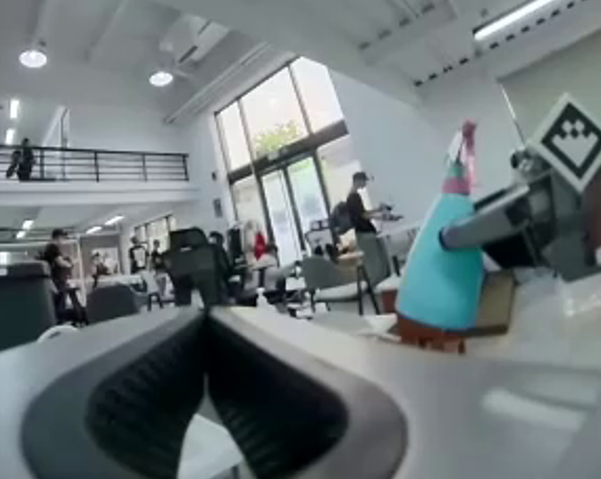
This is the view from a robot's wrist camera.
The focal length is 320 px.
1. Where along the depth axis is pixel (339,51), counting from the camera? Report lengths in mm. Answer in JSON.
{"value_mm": 2611}
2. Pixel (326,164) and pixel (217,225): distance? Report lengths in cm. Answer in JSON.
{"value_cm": 288.2}
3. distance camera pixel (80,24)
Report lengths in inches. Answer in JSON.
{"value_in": 162.0}
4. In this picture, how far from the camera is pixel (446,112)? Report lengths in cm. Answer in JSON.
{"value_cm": 457.6}
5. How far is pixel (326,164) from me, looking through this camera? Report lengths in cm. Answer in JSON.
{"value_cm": 620.2}
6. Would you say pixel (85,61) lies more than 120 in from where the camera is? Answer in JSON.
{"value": true}
